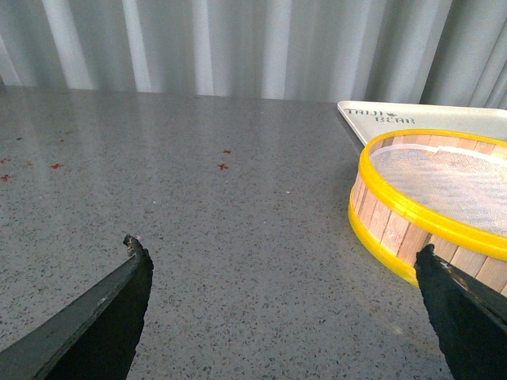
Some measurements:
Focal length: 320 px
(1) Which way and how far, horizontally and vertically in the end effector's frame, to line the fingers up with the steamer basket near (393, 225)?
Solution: 10.3 cm right and 7.6 cm down
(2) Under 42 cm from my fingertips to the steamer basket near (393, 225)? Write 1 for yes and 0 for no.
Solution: 1
